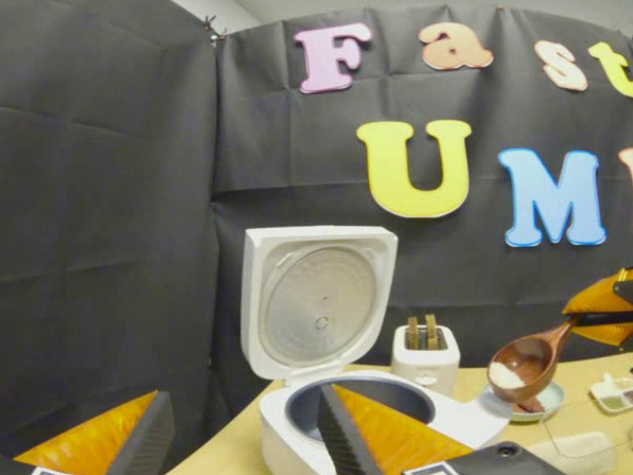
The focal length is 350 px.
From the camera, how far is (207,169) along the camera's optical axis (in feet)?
3.891

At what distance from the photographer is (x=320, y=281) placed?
508mm

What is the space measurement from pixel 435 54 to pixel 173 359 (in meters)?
1.495

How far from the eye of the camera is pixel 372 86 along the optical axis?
106.6cm

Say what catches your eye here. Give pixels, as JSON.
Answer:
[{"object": "green plate", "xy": [539, 406]}]

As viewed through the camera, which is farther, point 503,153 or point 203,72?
point 203,72

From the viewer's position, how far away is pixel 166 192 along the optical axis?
99.7cm

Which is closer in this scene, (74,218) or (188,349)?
(74,218)

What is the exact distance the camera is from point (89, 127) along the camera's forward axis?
2.322ft

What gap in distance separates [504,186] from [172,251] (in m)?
1.070

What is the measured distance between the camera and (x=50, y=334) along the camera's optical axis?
578mm

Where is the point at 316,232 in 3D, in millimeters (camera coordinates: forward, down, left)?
(479, -8, 0)

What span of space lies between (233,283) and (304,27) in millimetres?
1226

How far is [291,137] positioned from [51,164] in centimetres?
78.9

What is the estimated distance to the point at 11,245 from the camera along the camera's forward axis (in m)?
0.503

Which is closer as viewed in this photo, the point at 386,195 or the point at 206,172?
the point at 386,195

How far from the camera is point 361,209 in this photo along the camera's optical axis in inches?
41.58

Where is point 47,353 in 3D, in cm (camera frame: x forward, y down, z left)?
(55.9, 31.5, 61.1)
